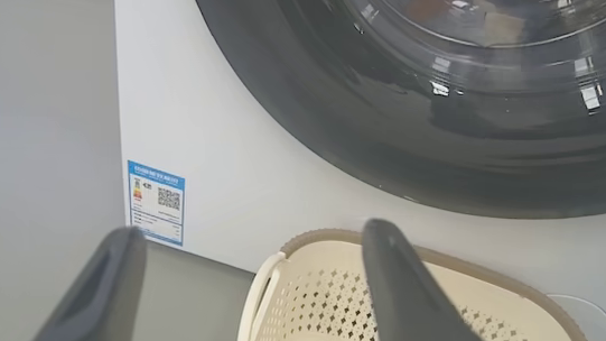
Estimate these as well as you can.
Looking at point (589,212) and point (482,224), the one further back is point (482,224).
Of point (188,304) and point (495,199), the one with the larger depth is point (188,304).
Measured point to point, point (589,212) and point (495,199) are 7.0 cm apart.
Between point (500,35) and point (22,311), the lens is nearest to point (500,35).
